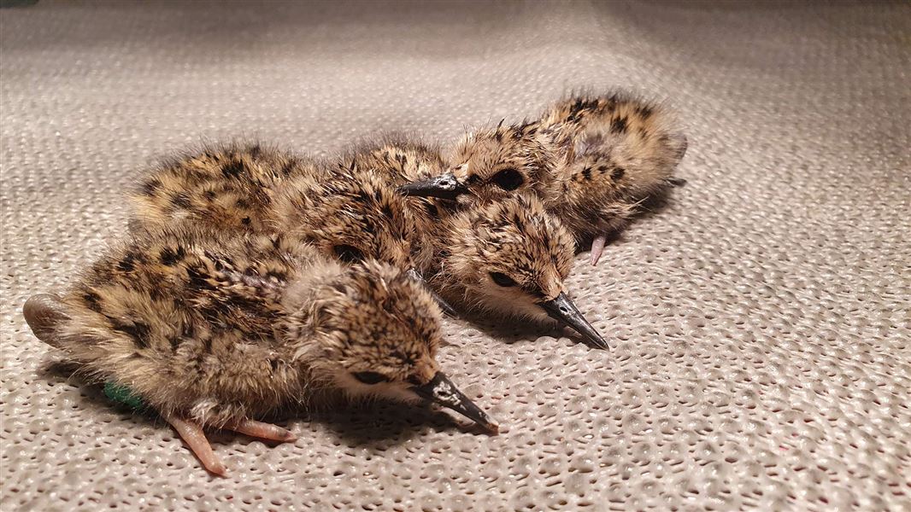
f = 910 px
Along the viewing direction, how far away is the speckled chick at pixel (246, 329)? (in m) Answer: 0.124 m.
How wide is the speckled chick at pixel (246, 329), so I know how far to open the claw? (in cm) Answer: 3.2 cm.
